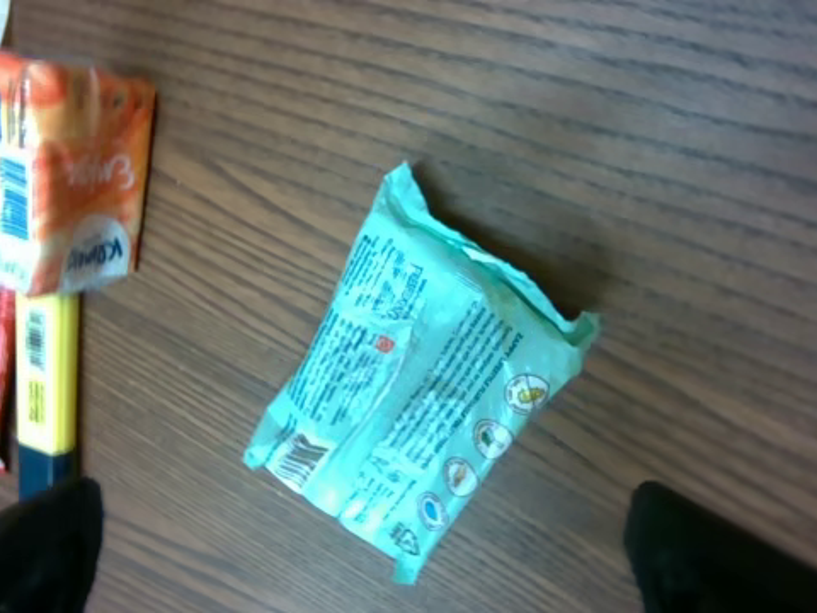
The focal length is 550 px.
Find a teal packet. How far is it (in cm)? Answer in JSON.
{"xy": [414, 418], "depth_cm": 17.5}
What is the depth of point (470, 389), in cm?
16.3
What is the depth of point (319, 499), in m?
0.200
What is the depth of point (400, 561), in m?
0.198
